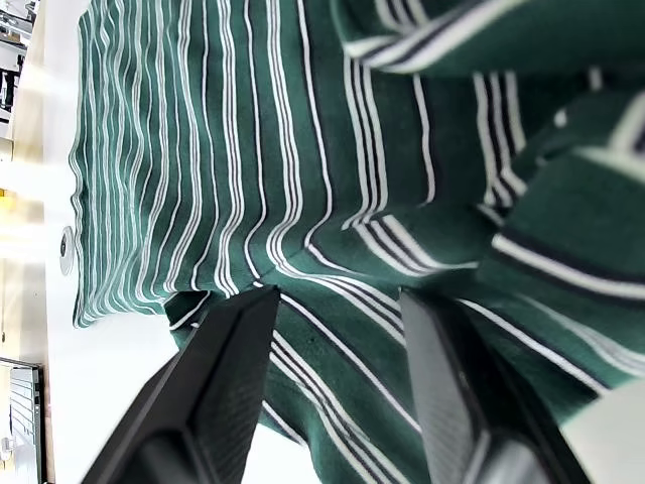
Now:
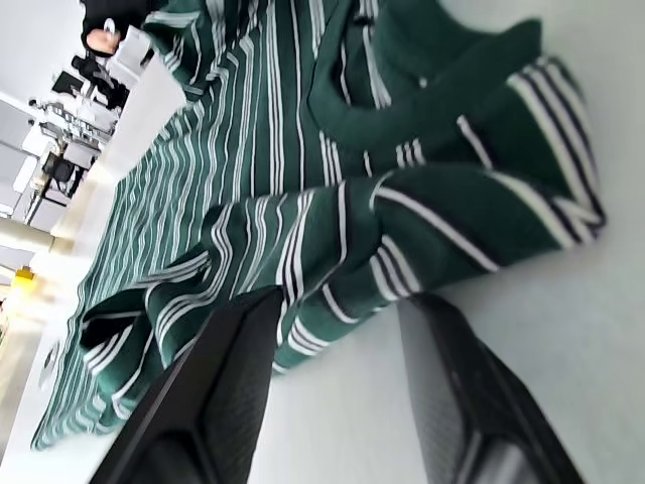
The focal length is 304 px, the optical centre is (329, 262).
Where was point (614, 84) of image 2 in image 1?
out of view
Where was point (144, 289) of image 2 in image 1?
moved
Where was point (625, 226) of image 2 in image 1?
out of view
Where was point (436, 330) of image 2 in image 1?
on the gripper
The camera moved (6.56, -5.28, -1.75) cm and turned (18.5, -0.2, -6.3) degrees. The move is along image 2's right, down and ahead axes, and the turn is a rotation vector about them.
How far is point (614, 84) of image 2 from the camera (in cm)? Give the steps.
In image 1: out of view, so can't triangulate
Estimated depth ≈ 8.5 cm
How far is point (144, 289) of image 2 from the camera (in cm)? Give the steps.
In image 1: it moved, so can't triangulate
Estimated depth ≈ 16.9 cm
